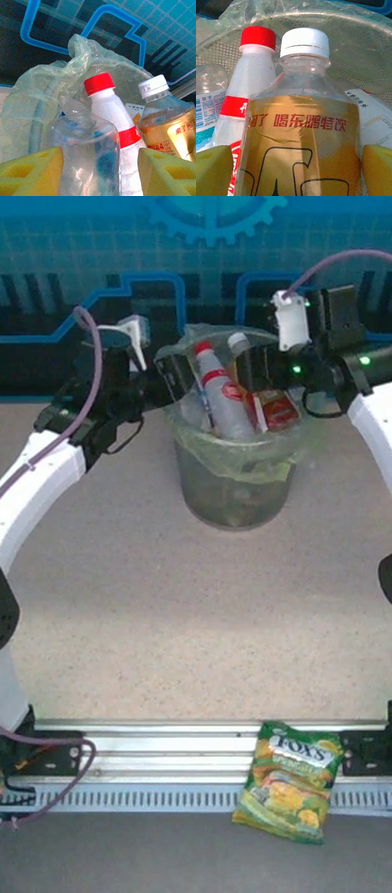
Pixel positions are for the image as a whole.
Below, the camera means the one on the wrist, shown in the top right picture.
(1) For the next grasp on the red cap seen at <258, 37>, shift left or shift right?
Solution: left
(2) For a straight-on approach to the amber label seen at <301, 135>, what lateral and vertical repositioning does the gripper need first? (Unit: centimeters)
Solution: 0.2 cm right and 1.5 cm up
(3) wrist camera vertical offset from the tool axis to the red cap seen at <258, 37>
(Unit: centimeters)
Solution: 3.2 cm up
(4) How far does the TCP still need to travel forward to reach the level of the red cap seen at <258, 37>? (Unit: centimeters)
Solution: 9.2 cm
